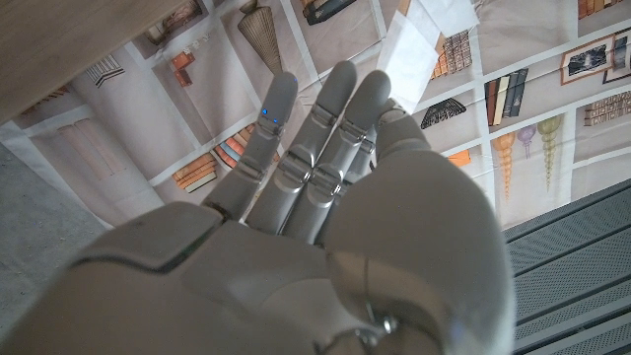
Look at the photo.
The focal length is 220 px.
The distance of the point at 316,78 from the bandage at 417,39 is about 42.3 cm.
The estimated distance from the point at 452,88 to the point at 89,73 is 81.3 cm.
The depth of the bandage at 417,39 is 12.8 cm.
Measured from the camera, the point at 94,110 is 51.2 cm away.
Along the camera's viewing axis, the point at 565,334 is 98.9 cm out.
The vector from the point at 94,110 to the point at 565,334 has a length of 187.5 cm.
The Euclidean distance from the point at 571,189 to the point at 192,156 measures 107.3 cm.
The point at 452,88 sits 53.2 cm from the camera.
